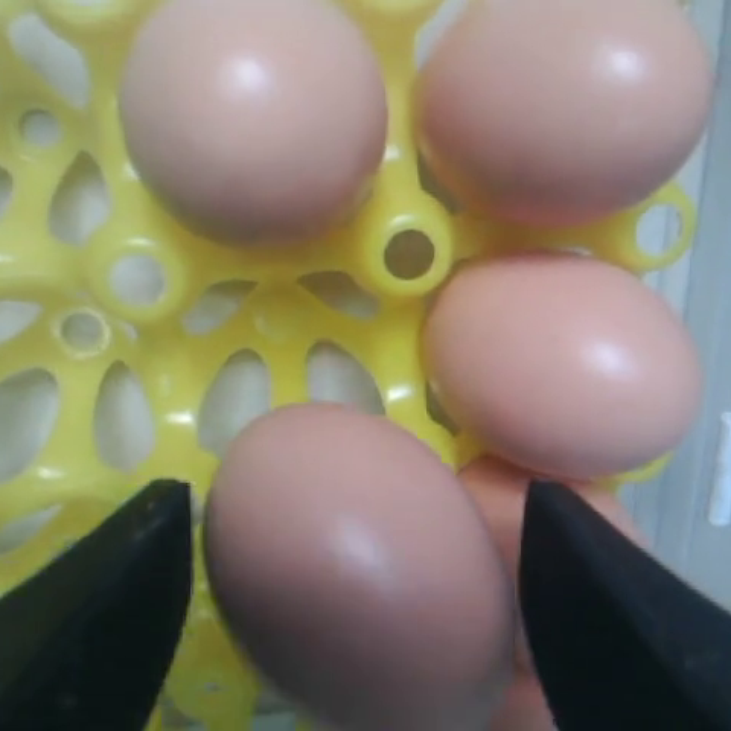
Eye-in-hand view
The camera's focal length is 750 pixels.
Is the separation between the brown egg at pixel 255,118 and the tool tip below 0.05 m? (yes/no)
no
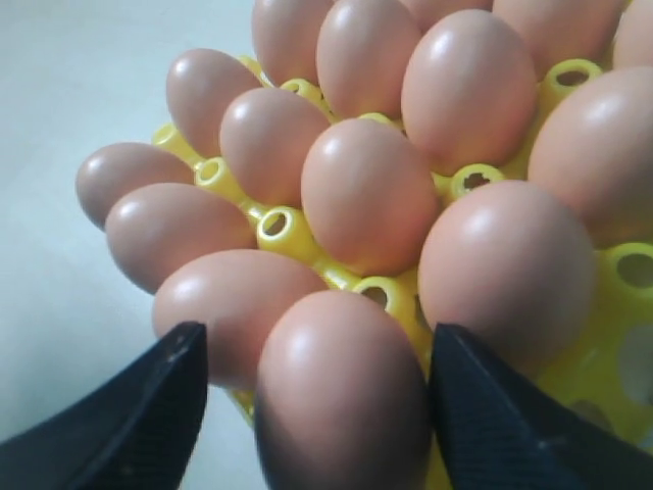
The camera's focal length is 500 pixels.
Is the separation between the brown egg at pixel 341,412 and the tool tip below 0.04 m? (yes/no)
yes
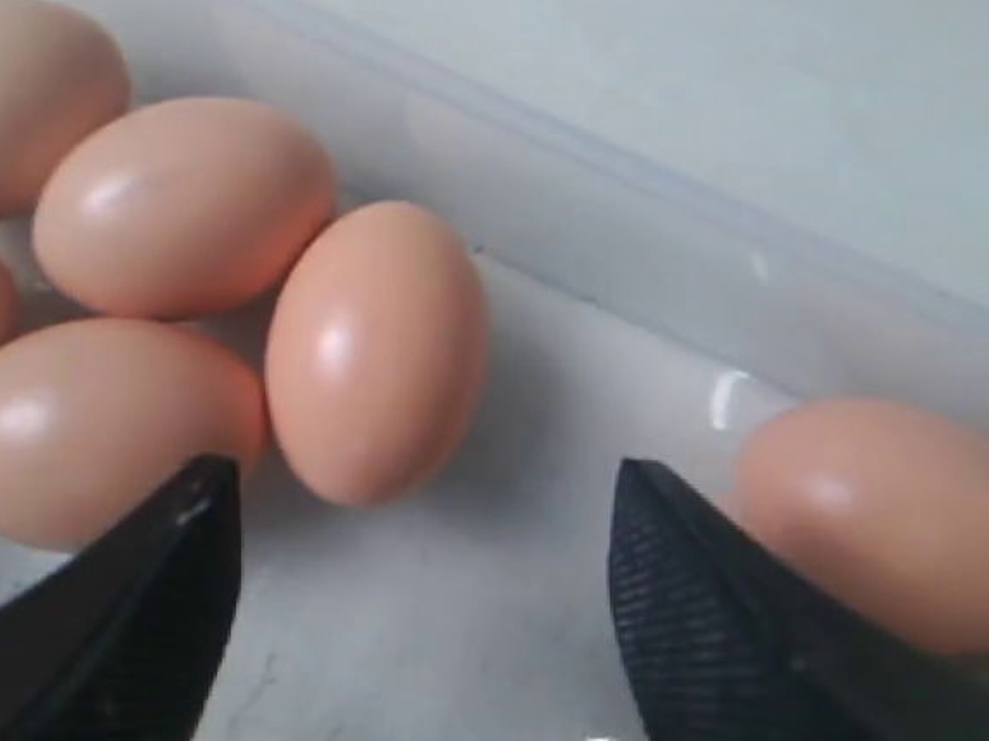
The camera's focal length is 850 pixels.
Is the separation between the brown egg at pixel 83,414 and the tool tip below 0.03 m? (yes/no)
no
